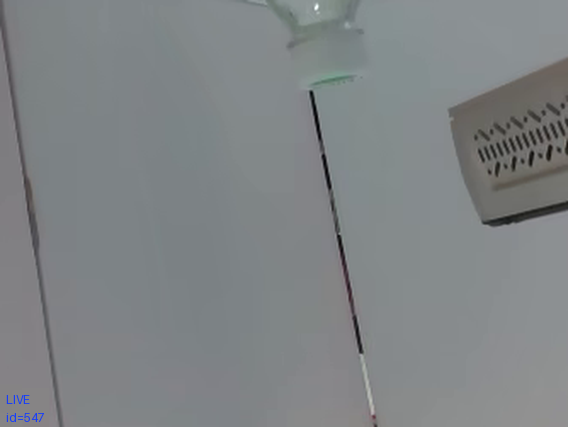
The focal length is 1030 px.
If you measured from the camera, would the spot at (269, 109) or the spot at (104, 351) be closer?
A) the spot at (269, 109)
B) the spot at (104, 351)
B)
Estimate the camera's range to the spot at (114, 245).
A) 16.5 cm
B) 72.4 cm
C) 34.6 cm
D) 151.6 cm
B)
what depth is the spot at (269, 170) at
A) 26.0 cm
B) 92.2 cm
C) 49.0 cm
B)
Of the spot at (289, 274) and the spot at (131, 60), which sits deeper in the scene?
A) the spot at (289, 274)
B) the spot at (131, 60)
A)
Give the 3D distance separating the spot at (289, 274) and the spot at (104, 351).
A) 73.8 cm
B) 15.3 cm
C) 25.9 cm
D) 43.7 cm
C)
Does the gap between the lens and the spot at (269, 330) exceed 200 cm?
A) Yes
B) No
B)
